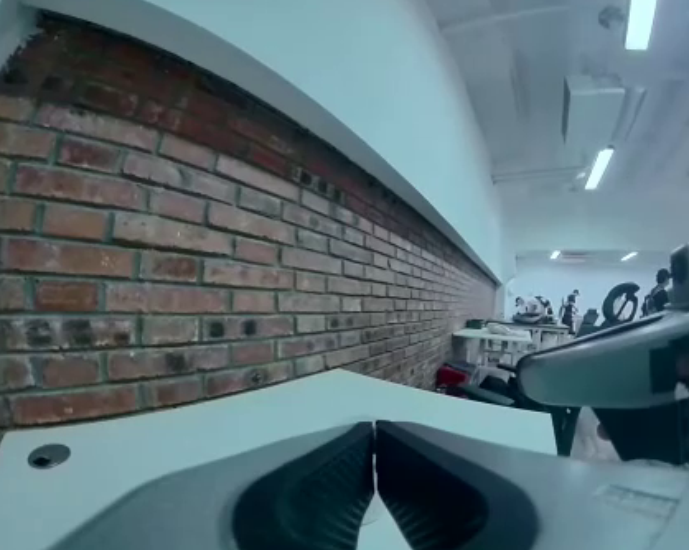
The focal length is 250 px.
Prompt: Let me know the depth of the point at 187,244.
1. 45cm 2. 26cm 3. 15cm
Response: 1

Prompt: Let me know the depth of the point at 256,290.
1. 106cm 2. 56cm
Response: 2

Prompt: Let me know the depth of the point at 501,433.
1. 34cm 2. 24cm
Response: 1

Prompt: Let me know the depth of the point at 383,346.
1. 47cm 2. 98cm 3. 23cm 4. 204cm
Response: 2

